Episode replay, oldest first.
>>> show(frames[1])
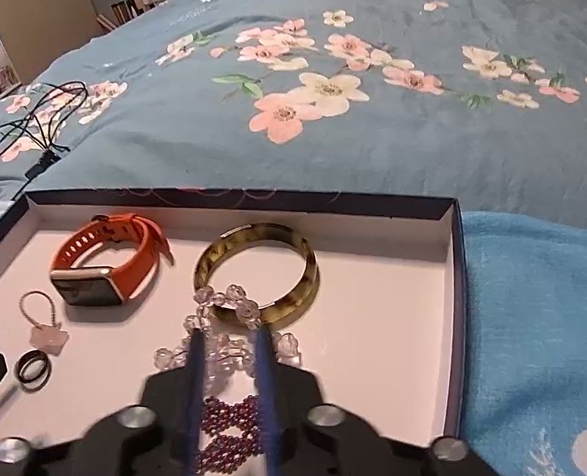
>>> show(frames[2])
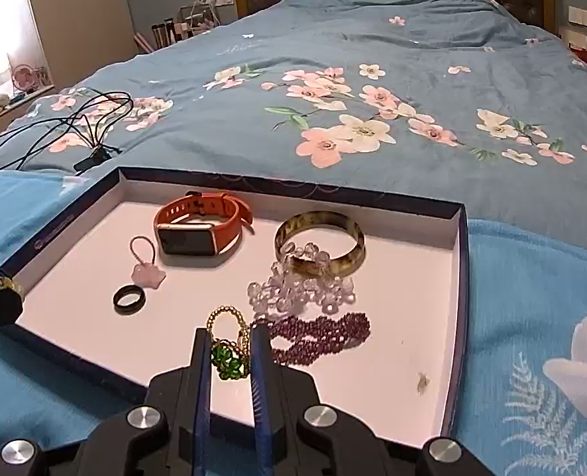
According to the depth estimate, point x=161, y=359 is 0.211 metres from the camera.
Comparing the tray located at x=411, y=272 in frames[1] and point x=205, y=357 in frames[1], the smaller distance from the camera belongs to point x=205, y=357 in frames[1].
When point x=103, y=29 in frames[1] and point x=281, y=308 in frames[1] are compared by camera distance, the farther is point x=103, y=29 in frames[1].
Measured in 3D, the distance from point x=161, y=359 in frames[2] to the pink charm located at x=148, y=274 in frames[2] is 0.070 metres.
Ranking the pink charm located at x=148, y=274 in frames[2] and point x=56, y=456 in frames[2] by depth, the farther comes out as the pink charm located at x=148, y=274 in frames[2].
